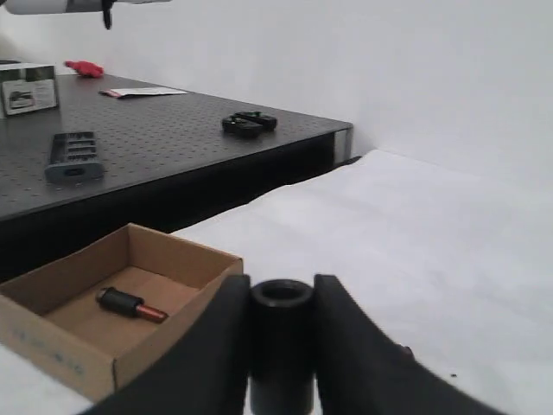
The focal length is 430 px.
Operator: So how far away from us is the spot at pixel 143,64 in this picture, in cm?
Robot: approx. 139.4 cm
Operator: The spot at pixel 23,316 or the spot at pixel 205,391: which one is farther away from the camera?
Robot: the spot at pixel 23,316
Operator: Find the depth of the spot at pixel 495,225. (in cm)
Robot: approx. 59.0 cm
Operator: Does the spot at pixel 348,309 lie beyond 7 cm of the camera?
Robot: yes
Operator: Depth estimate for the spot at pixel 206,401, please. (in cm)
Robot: approx. 6.2 cm
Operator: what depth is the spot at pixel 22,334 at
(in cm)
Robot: approx. 32.5 cm
